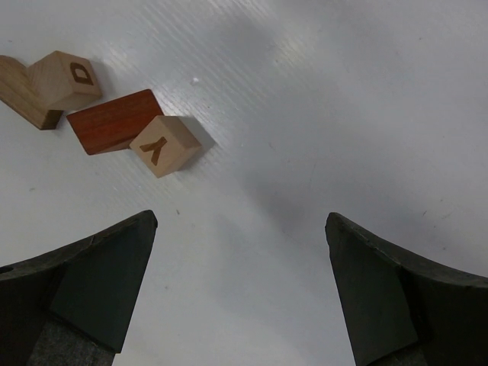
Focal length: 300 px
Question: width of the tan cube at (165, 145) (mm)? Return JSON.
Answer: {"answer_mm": 38}

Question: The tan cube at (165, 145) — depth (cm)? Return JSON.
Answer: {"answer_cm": 19.5}

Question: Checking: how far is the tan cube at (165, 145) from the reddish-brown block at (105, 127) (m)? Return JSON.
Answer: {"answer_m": 0.045}

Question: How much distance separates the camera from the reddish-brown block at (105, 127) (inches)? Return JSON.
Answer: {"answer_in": 7.9}

